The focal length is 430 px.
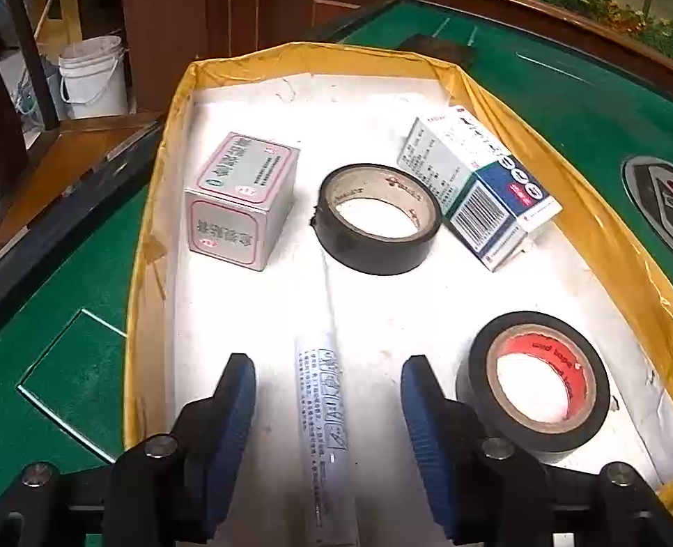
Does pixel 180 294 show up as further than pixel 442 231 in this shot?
No

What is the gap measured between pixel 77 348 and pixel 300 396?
91mm

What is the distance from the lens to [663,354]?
133mm

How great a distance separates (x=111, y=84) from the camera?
147.7 cm

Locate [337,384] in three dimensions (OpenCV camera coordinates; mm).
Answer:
(0, 37, 141)

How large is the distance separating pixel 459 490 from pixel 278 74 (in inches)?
9.83

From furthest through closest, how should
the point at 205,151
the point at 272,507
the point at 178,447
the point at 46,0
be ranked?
1. the point at 46,0
2. the point at 205,151
3. the point at 272,507
4. the point at 178,447

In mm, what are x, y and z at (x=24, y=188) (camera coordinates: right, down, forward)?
(-533, -140, 580)

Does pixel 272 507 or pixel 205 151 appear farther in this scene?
pixel 205 151

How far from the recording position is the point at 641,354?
14.5 cm

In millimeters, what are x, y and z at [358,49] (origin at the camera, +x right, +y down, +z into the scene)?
(15, -145, 250)

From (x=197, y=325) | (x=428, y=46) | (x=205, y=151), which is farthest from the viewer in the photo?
(x=428, y=46)

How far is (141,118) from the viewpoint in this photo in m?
0.756

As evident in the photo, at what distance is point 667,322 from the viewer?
0.432ft

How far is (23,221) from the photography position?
532mm

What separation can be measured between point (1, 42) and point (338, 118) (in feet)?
11.827

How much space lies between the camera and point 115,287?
0.168 m

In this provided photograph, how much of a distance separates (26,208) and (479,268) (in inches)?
26.56

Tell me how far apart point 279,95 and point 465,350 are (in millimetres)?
189

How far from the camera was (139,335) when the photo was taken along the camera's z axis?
0.106m

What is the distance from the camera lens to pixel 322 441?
12.7 centimetres

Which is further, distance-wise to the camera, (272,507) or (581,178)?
(581,178)

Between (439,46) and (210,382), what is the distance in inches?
16.47
